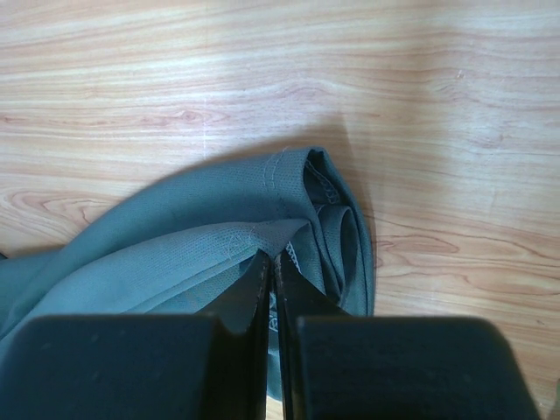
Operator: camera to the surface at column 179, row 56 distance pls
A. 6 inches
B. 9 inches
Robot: A.
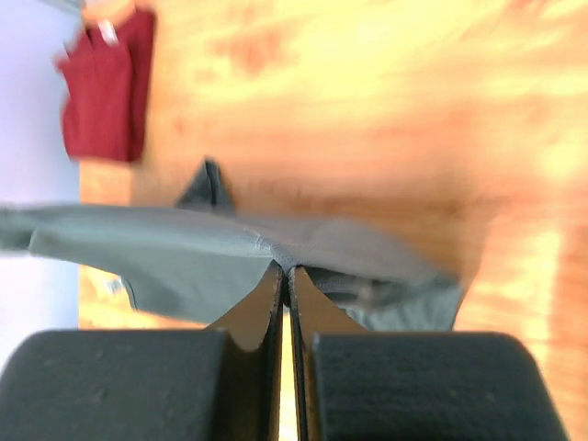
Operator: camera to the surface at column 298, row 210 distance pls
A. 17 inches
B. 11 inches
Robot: A.
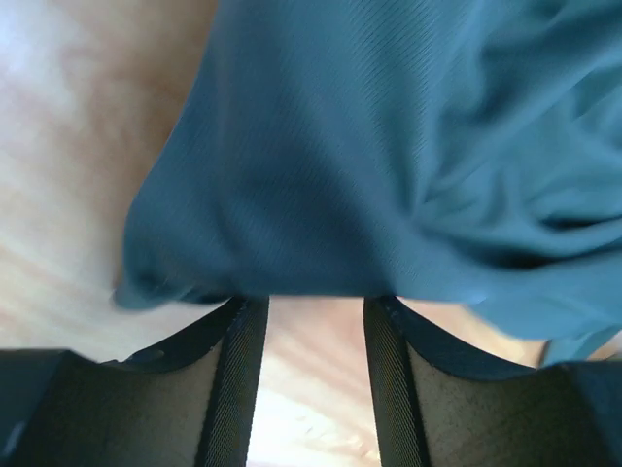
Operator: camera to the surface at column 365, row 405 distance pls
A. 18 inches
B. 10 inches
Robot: B.
